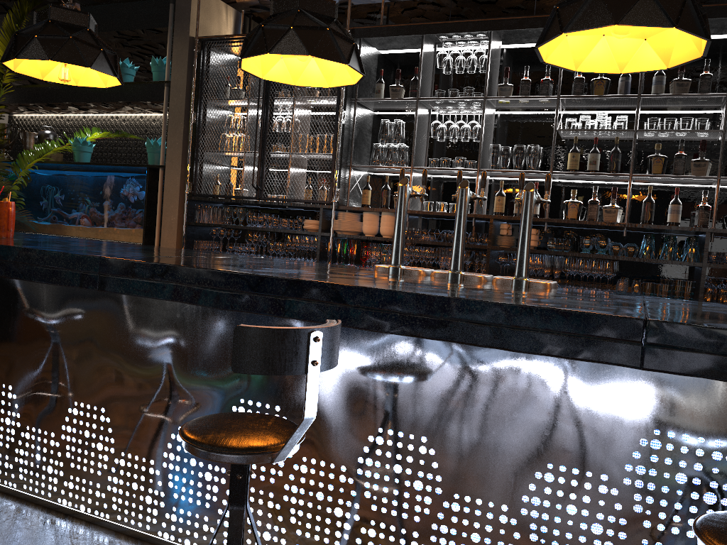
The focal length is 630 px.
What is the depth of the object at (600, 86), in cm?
480.3
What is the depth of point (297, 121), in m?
5.896
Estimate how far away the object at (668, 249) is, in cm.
453.2
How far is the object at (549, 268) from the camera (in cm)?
491.3
